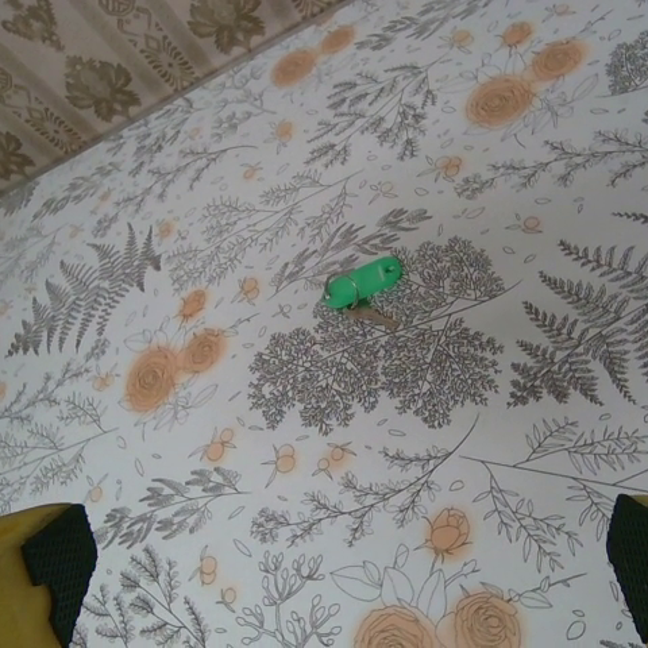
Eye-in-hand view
the green key tag forward offset from the gripper tips along the tool axis (cm): 21.5
the green key tag left/right of gripper: right
